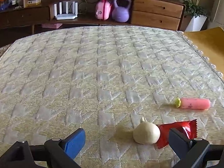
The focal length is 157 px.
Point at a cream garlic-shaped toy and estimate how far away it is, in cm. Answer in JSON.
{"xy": [146, 133], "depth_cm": 17.0}
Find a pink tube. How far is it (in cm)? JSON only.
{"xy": [194, 103], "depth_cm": 22.6}
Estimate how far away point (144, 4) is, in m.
1.324
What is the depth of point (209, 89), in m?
0.281
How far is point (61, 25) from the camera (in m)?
1.606
